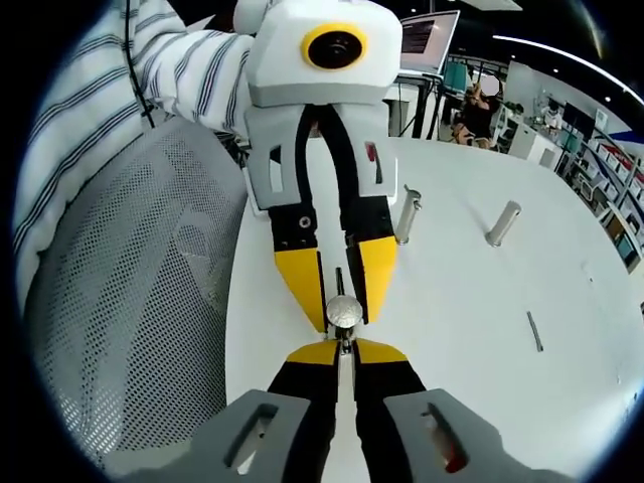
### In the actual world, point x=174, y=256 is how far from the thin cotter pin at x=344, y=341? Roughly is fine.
Somewhere around 18 cm.

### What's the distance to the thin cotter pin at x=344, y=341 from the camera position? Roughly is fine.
Depth: 11 cm.

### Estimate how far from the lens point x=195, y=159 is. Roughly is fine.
Roughly 22 cm from the viewpoint.

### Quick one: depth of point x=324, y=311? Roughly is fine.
The depth is 11 cm.

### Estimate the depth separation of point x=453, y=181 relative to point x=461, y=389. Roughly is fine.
Around 20 cm deeper.

